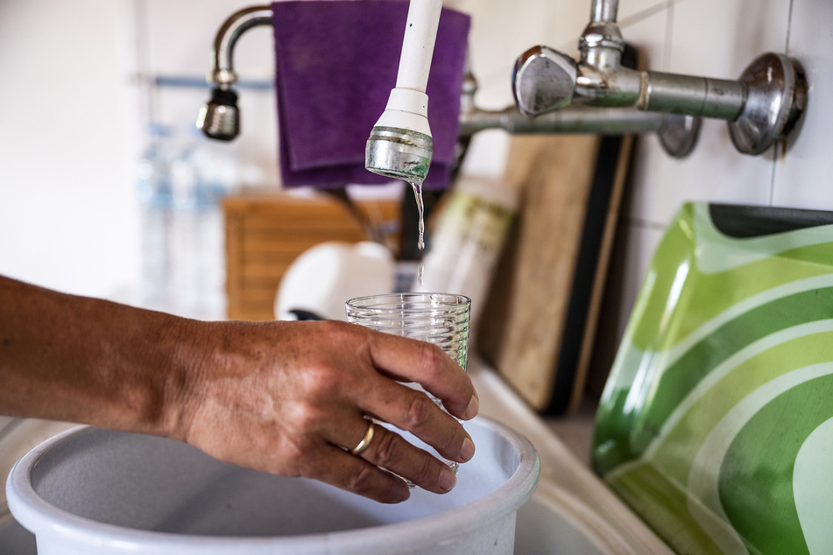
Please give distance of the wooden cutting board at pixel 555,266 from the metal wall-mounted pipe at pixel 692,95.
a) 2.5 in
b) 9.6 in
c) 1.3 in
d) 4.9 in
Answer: b
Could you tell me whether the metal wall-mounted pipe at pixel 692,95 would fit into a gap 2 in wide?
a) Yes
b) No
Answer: a
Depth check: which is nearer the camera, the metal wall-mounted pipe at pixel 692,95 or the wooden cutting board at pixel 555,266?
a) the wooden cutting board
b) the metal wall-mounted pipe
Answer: b
